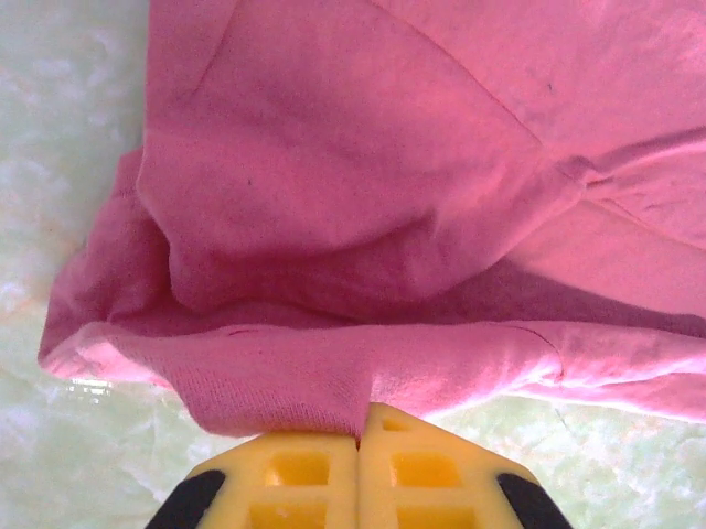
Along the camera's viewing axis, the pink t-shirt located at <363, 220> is 207 millimeters out.
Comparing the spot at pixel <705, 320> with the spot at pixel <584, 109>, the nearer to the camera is the spot at pixel <584, 109>.
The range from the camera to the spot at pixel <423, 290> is 229 millimeters.
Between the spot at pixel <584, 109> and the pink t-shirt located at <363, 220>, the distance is 141 millimeters.
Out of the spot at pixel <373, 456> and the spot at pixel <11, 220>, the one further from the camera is the spot at pixel <11, 220>.
